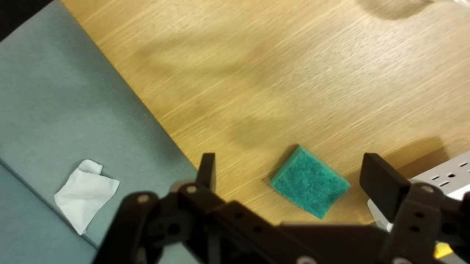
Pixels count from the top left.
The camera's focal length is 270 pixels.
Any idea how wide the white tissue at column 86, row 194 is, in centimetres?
~9.8 cm
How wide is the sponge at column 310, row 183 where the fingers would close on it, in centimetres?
~8.8 cm
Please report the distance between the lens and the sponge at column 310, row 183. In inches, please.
~13.4 in
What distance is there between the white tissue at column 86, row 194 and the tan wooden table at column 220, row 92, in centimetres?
~50.1 cm
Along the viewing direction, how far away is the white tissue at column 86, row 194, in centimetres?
~63.1 cm
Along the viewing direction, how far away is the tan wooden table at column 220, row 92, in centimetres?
~31.0 cm
